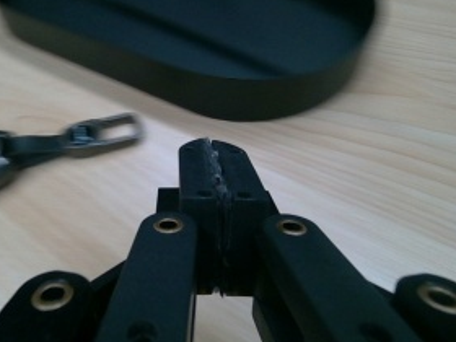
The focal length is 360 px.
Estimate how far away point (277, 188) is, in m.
0.168
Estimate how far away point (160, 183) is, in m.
0.176
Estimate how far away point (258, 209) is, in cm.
7.8
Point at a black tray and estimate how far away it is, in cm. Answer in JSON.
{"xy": [235, 38], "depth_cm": 24.3}
